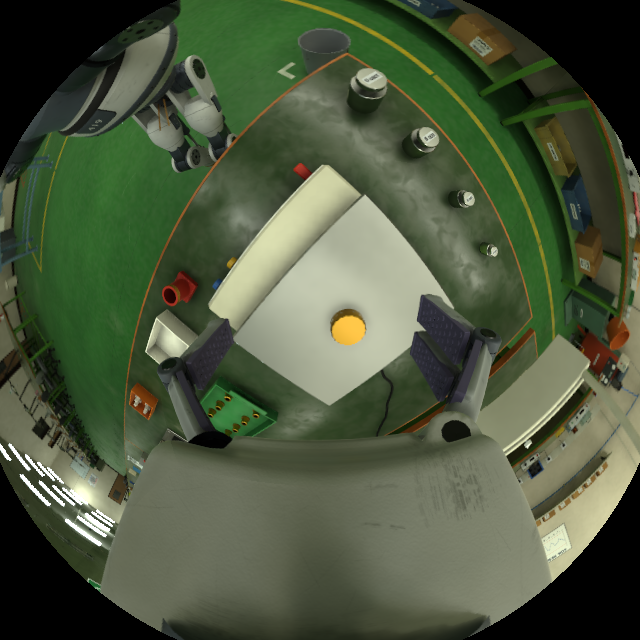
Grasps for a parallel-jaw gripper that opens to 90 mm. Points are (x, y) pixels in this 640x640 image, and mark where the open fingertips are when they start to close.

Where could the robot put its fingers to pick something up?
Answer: [[165, 280], [193, 303]]

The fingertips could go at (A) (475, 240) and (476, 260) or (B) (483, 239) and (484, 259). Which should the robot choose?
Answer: B

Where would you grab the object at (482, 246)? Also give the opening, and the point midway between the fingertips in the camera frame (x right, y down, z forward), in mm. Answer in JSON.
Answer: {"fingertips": [[483, 237], [485, 260]], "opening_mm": 43, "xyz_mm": [302, -130, 289]}

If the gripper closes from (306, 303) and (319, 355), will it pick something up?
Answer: No

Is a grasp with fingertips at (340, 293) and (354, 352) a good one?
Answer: Yes

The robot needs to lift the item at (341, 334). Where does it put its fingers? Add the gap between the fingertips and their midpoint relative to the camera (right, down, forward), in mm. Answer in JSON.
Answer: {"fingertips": [[322, 330], [372, 319]], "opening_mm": 65, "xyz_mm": [35, 6, 268]}

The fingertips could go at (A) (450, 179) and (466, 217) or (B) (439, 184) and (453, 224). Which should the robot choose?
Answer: A

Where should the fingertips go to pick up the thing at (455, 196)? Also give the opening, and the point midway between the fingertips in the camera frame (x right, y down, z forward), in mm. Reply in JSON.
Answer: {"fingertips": [[454, 184], [459, 214]], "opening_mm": 51, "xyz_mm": [222, -195, 252]}

